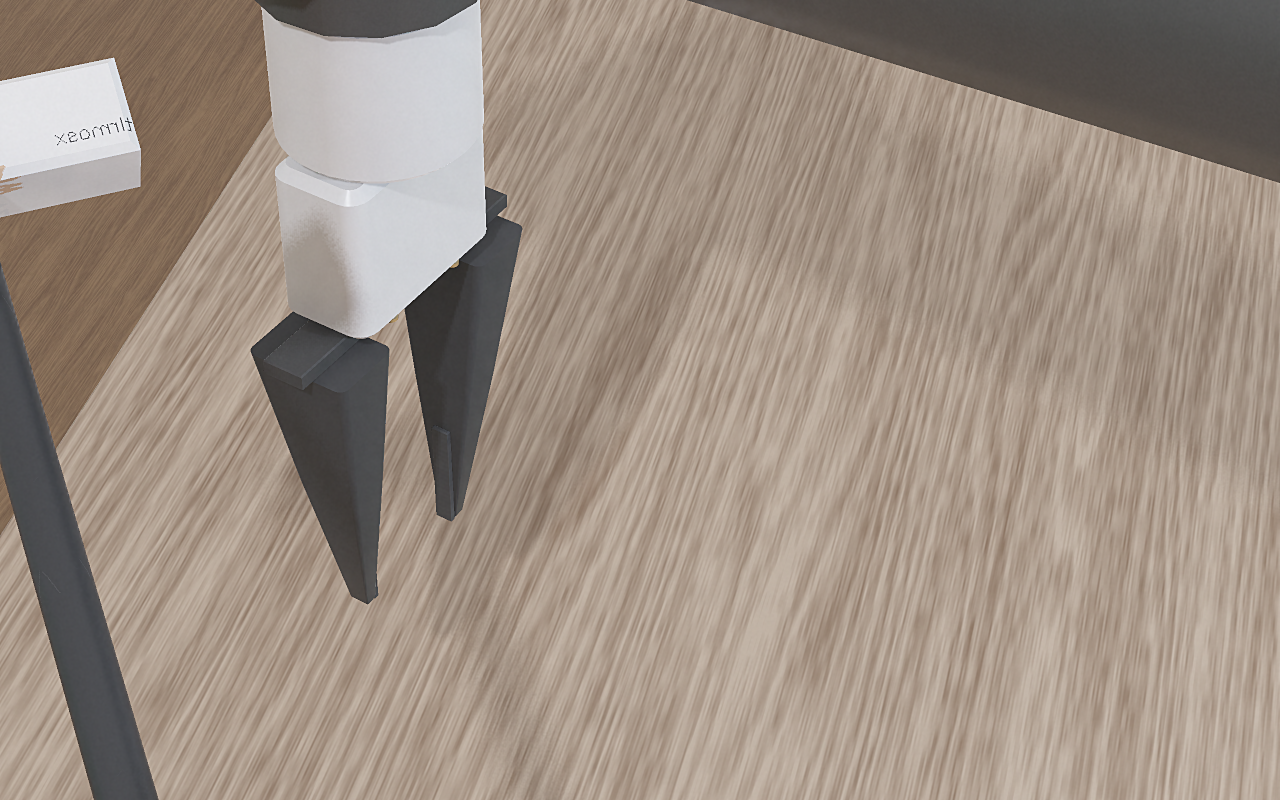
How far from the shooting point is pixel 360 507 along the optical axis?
91.0 cm

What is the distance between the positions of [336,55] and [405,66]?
0.021 m

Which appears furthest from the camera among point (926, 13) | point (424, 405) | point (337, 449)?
point (424, 405)

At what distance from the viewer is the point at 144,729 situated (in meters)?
1.051

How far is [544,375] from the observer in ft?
4.011

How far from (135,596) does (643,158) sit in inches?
15.10

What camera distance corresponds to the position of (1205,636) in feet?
3.528

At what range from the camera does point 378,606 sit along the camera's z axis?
1103 millimetres

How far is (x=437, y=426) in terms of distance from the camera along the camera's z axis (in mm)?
966

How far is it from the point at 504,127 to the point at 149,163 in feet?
4.572

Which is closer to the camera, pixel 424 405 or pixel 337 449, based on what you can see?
pixel 337 449

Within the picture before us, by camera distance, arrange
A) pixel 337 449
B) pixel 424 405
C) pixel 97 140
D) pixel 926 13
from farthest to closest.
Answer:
pixel 424 405 > pixel 337 449 > pixel 97 140 > pixel 926 13

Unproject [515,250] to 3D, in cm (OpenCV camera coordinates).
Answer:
(-4.2, -5.1, 92.3)

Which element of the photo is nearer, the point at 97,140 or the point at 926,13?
the point at 926,13

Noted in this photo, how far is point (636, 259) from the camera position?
1293 mm

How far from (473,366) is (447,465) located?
0.051m

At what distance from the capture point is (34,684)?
42.24 inches

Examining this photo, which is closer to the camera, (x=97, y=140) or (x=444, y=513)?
(x=97, y=140)

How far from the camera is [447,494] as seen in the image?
0.984 m

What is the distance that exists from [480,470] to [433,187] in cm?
32.4

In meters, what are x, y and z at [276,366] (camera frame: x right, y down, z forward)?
(-0.115, -0.011, 0.858)

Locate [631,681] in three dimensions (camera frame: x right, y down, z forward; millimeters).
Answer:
(-3, 111, 1064)

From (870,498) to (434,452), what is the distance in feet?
0.807
